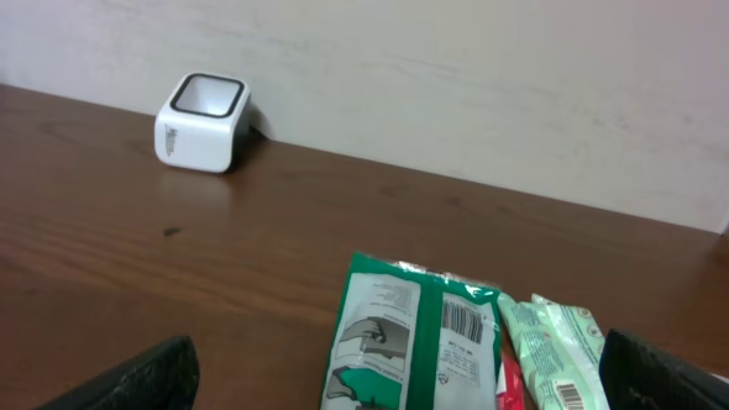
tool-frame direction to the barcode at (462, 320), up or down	down
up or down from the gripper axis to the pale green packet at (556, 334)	down
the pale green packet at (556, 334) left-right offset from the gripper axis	right: 13.4 centimetres
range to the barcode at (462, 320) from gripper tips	24.5 centimetres
